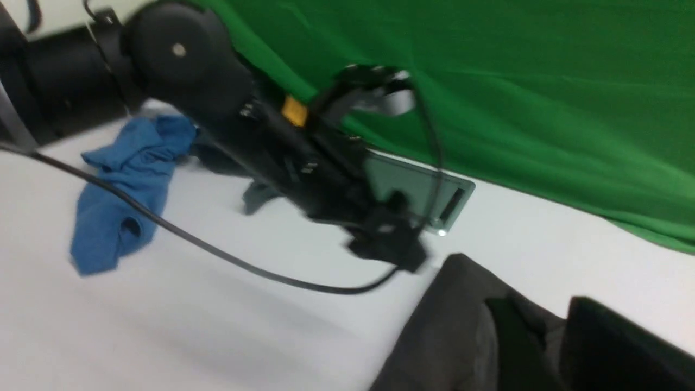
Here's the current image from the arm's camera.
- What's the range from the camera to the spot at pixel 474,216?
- That's 68.8 cm.
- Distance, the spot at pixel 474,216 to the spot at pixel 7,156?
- About 85.5 cm, straight-line.
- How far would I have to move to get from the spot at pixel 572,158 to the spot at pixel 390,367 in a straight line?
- Estimated: 35.8 cm.
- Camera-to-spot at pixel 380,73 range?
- The depth is 40.2 cm.
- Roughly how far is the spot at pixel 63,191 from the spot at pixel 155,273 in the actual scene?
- They're about 28.5 cm apart.
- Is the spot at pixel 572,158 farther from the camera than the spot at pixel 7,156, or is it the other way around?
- That's the spot at pixel 7,156.
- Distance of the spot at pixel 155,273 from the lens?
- I'd estimate 67.7 cm.
